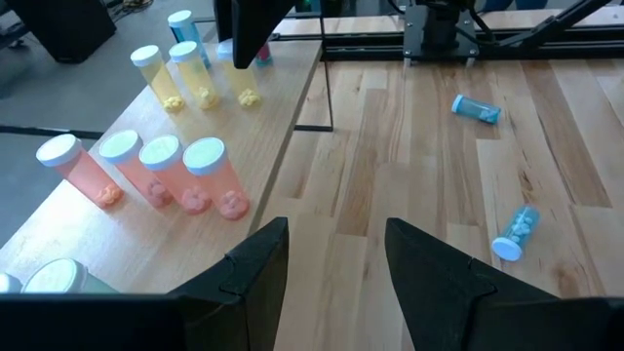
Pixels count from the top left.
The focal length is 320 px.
1. If the camera pans steadily, which direction, right or left, keeps the pink bottle seen at x=61, y=154 in view the longest?
left
2. If this photo were cut into a left photo and a right photo, which one, left or right, would the pink bottle seen at x=61, y=154 mostly fit into?
left
